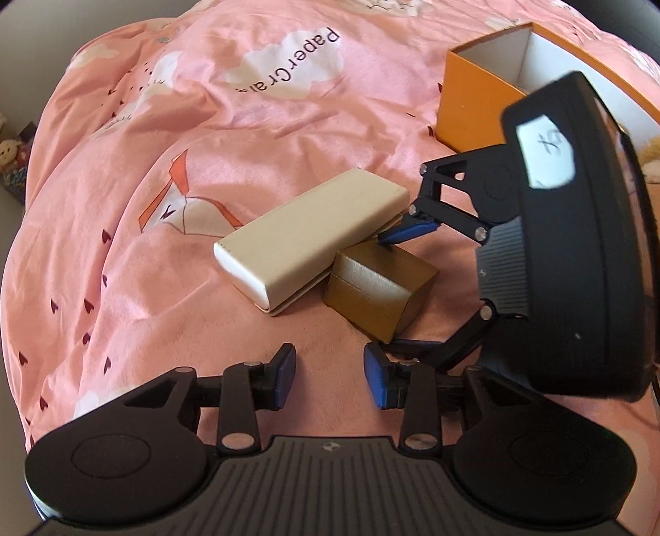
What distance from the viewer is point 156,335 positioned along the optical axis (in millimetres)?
146

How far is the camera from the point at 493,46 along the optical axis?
0.24 m

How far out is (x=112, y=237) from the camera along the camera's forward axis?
0.23 m

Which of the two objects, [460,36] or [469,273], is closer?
[469,273]

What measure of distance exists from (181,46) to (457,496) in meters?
0.55

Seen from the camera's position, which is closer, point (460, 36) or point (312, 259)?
point (312, 259)

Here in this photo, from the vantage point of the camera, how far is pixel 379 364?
115 mm

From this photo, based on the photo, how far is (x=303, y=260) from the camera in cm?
17.9

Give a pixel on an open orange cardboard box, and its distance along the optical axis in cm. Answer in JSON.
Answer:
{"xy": [475, 94], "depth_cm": 21.1}

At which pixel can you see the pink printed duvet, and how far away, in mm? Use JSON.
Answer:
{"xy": [204, 122], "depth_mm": 311}

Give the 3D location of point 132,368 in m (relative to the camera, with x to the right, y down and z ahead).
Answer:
(-0.101, 0.050, 0.129)

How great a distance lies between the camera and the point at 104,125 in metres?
0.36

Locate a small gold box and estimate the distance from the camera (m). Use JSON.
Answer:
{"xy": [380, 289], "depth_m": 0.172}

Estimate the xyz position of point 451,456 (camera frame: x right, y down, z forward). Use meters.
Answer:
(0.026, 0.040, 0.053)

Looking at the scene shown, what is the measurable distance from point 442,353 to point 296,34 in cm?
41.6

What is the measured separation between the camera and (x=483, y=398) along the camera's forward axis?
2.85 inches

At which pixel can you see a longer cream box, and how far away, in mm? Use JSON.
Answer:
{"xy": [312, 237], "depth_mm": 190}

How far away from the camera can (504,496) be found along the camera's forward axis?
0.04 meters

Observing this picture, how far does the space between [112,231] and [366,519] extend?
0.29 metres

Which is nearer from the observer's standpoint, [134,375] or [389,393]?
[389,393]

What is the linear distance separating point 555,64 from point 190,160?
0.46 metres
